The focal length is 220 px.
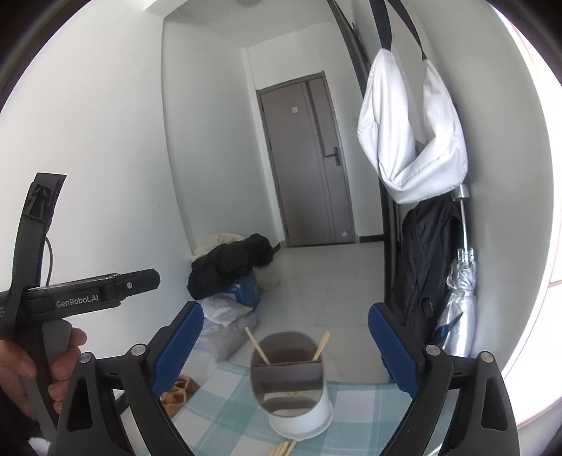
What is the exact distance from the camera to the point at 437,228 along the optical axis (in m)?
0.31

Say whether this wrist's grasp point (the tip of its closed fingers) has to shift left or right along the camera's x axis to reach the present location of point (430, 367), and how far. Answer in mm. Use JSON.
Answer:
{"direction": "right", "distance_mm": 52}

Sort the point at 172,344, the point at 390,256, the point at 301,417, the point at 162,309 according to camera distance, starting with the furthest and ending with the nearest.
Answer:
the point at 162,309 → the point at 390,256 → the point at 301,417 → the point at 172,344

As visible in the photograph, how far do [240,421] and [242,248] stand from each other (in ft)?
3.25

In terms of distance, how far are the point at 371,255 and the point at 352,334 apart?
1.09 meters

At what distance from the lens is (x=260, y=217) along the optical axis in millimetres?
2283

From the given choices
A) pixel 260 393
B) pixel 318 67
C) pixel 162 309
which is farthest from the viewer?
pixel 318 67

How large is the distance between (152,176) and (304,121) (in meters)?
1.74

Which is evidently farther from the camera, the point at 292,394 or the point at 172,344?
the point at 292,394

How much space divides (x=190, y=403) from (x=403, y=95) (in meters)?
0.76

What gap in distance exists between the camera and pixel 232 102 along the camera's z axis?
181.1 centimetres

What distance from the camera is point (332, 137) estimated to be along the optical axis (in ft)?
6.83

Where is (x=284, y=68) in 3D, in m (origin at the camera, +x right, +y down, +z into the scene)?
(-0.041, -2.043, 1.929)

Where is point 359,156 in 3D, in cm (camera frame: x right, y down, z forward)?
(75.4, -90.5, 205.5)

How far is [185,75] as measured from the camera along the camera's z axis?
45.85 inches

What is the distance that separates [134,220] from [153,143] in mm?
471

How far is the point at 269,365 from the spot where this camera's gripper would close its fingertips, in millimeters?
215

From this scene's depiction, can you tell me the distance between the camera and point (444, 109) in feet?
0.73

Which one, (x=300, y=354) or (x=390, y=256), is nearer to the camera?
(x=300, y=354)

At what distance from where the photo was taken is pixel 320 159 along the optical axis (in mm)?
2218

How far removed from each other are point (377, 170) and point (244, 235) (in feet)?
5.62

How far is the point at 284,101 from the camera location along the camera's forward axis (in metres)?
2.09

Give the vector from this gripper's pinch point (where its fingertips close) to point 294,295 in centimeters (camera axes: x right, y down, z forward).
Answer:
(4.6, 34.9, 143.4)

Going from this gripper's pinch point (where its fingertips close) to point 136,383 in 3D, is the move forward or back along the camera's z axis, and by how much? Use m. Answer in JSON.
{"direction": "back", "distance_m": 0.082}

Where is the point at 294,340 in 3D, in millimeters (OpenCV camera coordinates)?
(10, 149, 306)

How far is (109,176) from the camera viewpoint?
750mm

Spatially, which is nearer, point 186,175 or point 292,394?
point 292,394
